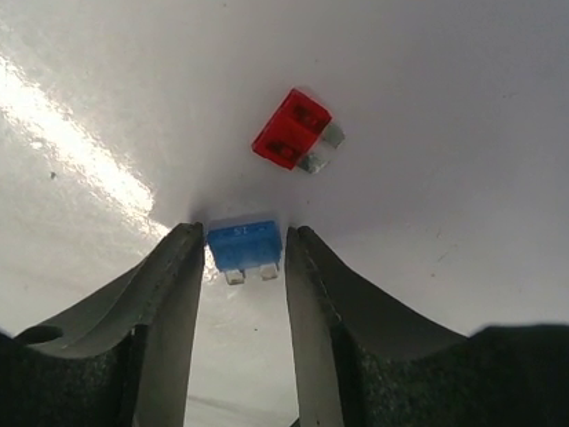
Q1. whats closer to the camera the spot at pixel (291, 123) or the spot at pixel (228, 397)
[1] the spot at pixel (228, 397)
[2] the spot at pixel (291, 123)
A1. 2

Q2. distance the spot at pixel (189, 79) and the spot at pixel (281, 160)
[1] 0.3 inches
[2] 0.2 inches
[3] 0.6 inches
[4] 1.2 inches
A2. 4

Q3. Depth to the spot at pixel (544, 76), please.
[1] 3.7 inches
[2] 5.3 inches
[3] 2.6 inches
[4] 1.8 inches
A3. 2

